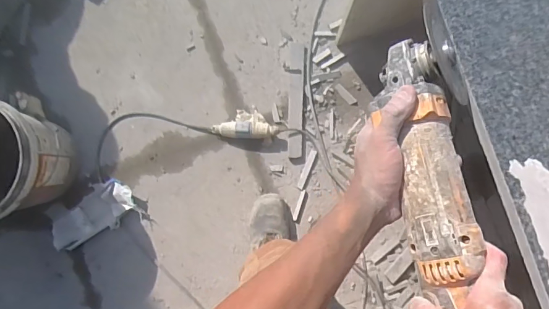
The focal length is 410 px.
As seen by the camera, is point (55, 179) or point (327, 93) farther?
point (327, 93)

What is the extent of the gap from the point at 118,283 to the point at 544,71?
1.124 metres

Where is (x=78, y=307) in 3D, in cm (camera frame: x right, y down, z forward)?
(-59.1, 46.0, 122.3)

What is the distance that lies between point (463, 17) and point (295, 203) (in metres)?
0.797

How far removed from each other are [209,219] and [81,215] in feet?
1.153

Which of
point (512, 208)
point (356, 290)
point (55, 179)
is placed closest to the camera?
point (512, 208)

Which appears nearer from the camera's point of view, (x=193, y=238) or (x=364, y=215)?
(x=364, y=215)

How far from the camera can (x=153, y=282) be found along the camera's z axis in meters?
1.172

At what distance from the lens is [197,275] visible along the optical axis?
1.186 m

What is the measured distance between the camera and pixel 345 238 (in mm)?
376

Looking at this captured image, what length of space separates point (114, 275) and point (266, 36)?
815 millimetres

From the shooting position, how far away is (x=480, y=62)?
44.5cm

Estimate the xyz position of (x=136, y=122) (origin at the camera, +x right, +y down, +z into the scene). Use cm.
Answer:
(-39.1, -9.0, 115.4)

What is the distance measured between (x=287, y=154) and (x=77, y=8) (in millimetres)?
718

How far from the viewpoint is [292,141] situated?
3.844ft

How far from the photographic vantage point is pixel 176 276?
1178 millimetres

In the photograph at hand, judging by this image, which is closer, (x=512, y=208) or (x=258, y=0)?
(x=512, y=208)

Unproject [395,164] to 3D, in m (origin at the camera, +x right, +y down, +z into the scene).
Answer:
(0.116, 0.010, 0.387)

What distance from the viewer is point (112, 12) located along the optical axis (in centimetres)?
115.1

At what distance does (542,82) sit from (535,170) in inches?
3.80

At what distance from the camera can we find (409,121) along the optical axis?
15.33 inches

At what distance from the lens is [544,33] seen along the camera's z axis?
0.443 meters

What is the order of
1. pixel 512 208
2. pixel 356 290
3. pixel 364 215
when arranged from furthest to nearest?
pixel 356 290
pixel 512 208
pixel 364 215
